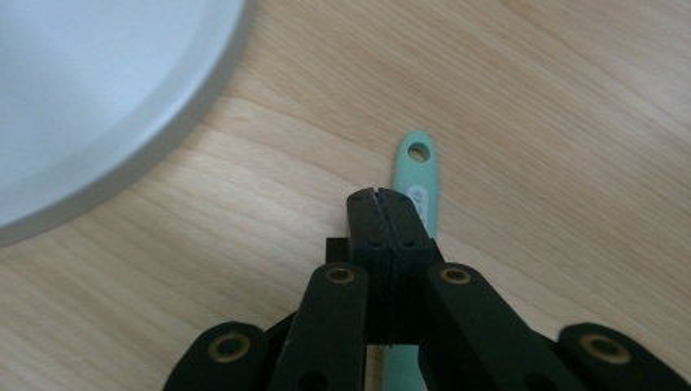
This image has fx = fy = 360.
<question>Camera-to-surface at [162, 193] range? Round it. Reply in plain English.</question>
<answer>The z-distance from the camera to the surface at [162, 193] is 11 centimetres.</answer>
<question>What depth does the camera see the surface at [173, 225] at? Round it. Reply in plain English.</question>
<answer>Measured from the camera, the surface at [173, 225] is 11 centimetres away.</answer>
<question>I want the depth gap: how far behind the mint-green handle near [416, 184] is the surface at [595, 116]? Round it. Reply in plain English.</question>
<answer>The surface at [595, 116] is farther from the camera than the mint-green handle near [416, 184] by 3 centimetres.</answer>
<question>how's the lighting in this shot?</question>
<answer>a bit dim but even</answer>
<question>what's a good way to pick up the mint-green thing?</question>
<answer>grip it across its narrow sides</answer>
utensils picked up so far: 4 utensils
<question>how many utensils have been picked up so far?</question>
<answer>4 utensils</answer>
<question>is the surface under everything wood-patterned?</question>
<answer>yes, it is</answer>
